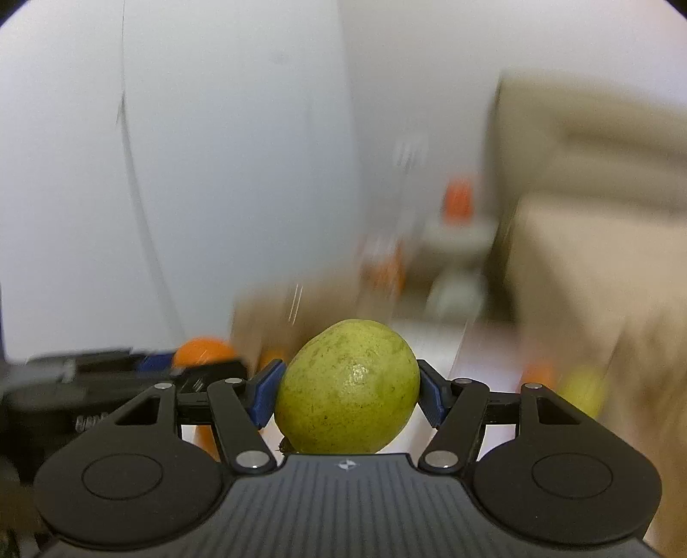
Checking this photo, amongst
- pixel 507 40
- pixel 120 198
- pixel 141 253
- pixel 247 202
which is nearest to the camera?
pixel 120 198

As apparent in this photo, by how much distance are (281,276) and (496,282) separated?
1.010 m

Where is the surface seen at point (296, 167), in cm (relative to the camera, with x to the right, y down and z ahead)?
(-18.2, -44.4, 108.9)

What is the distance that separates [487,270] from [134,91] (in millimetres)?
1564

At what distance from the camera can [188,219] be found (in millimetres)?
667

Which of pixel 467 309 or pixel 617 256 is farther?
pixel 467 309

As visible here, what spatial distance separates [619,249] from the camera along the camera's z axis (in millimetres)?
677

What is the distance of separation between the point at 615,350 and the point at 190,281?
0.803 meters

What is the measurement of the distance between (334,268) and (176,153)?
972mm

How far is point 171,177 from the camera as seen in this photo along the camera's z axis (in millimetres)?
599

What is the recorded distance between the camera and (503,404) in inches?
3.16

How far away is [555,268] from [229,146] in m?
0.892

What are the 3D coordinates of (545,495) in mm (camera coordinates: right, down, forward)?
(36, 38, 41)

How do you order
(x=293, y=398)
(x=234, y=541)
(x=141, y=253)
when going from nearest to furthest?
1. (x=234, y=541)
2. (x=293, y=398)
3. (x=141, y=253)

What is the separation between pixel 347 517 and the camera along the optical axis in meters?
0.042

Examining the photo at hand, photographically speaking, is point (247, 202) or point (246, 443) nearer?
point (246, 443)

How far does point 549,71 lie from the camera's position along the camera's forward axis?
1.010 metres

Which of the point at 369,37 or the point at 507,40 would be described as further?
the point at 369,37

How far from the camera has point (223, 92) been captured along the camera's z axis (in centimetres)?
68.5

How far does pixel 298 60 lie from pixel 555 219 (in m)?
1.154

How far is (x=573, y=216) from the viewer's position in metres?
1.033

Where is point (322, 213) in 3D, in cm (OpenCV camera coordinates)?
(-10.4, -32.3, 131.8)

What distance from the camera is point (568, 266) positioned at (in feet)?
2.052
